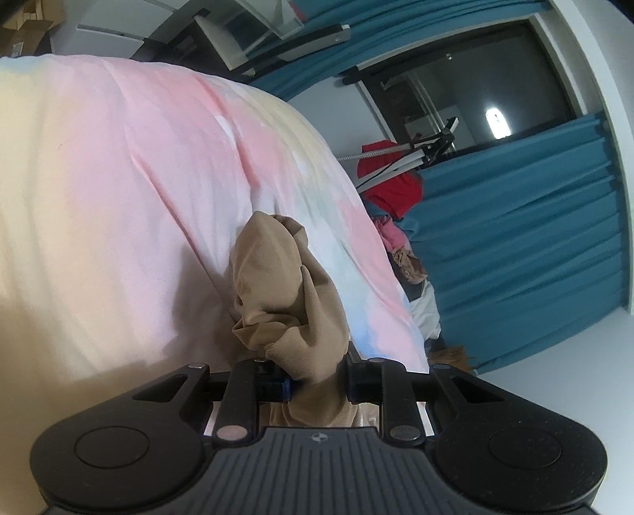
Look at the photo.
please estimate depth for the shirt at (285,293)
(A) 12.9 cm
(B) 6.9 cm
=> A
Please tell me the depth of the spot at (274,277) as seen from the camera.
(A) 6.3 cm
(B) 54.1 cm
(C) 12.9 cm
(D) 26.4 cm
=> C
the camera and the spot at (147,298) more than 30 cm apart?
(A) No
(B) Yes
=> A
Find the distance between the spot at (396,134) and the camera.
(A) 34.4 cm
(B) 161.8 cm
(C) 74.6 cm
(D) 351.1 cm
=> B
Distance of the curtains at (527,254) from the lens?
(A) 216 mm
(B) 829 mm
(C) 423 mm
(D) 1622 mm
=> D
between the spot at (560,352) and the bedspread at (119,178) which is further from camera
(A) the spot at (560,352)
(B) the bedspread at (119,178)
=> A
